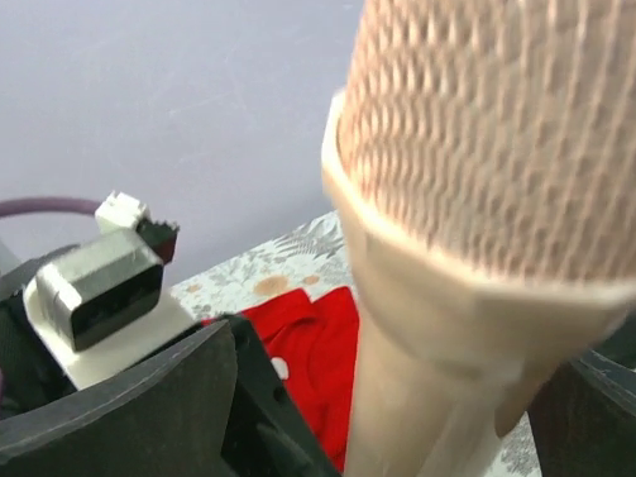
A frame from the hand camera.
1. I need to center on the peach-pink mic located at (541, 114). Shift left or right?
right
